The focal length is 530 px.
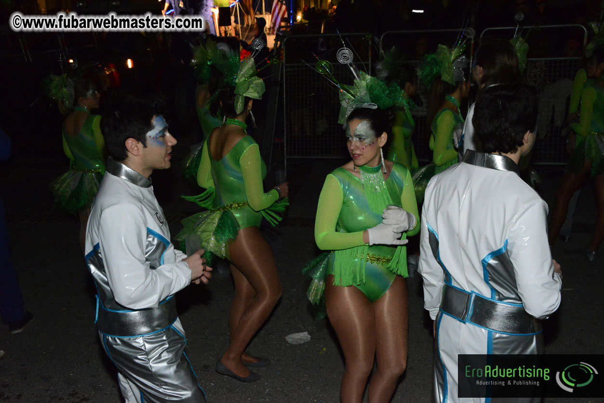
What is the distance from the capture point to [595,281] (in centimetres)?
523

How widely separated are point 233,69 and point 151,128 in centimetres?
146

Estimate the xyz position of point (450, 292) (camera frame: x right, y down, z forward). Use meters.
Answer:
(0.67, 0.41, 2.41)

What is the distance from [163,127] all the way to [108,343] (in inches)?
40.4

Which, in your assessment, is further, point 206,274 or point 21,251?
point 21,251

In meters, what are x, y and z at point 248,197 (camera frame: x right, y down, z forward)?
(-0.35, -0.03, 3.52)

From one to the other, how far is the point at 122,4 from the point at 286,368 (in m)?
12.4

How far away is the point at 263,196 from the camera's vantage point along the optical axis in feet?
11.6

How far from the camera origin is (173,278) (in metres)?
2.35

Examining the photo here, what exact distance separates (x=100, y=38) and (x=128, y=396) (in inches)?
501

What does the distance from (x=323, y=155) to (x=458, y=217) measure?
7.25 metres

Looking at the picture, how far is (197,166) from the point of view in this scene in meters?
5.04

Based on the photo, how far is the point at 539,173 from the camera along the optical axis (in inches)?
353

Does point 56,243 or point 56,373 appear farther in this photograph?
point 56,243

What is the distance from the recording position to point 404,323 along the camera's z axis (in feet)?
9.52

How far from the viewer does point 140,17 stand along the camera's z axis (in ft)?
45.6

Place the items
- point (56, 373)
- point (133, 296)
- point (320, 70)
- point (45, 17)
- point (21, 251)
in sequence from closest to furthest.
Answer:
point (133, 296), point (320, 70), point (56, 373), point (21, 251), point (45, 17)

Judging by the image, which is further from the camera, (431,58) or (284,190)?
(431,58)

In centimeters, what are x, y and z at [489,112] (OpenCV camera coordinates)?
(78, -37, 222)

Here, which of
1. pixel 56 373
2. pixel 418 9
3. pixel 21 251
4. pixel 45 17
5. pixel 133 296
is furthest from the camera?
pixel 45 17

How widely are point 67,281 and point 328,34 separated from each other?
16.5 ft

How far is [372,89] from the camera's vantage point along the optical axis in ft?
9.63

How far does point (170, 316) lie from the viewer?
2.49 m
